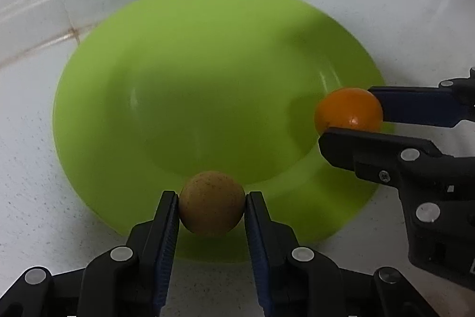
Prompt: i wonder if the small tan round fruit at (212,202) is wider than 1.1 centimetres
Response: yes

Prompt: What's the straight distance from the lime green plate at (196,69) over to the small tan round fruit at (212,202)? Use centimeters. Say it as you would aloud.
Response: twelve centimetres

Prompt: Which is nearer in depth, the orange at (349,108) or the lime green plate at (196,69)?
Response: the orange

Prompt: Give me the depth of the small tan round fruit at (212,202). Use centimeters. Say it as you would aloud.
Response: ten centimetres

